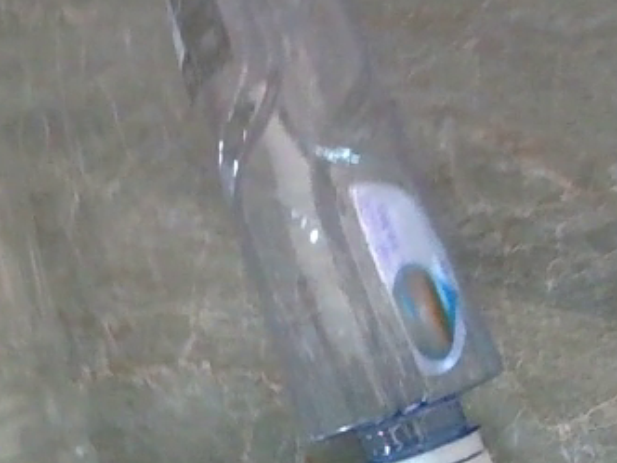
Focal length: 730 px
Length of the label near (x=409, y=257) (longest side)?
Answer:
4.9 centimeters
